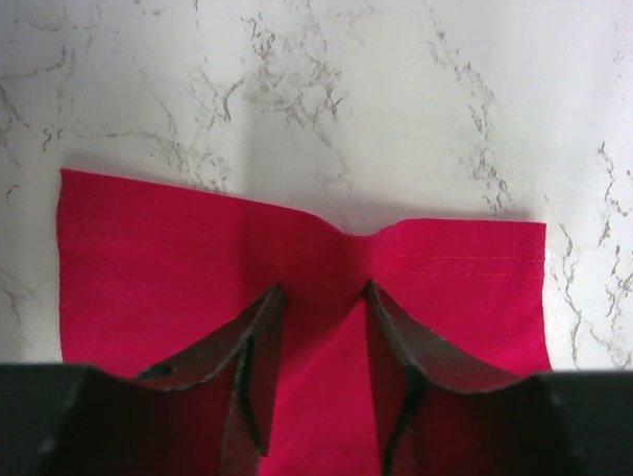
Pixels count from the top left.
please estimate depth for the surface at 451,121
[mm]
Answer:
145
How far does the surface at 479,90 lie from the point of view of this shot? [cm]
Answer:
14.3
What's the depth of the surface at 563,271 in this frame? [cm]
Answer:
16.2
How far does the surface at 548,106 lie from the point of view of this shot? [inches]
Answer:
5.8
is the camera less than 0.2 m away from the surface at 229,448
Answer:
Yes.
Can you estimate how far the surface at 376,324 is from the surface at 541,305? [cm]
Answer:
8.8
